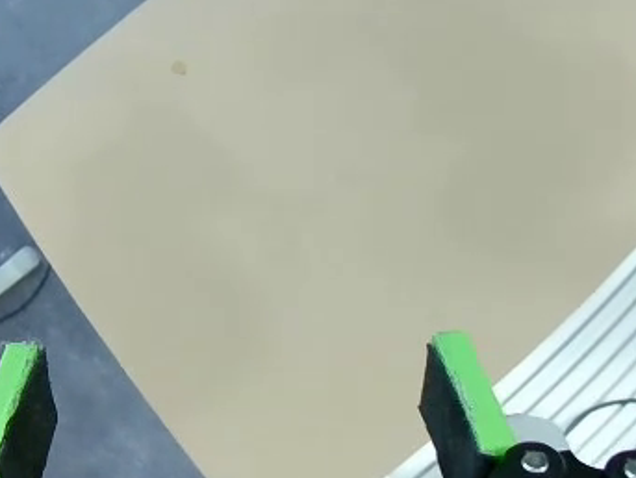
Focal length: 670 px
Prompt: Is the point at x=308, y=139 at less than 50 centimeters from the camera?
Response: no

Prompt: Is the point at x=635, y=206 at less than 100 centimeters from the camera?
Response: yes

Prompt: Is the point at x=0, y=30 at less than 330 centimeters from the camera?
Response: yes

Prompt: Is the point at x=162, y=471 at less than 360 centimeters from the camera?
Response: yes

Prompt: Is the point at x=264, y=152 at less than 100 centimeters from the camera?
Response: yes

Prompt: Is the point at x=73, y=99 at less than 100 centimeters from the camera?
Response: yes

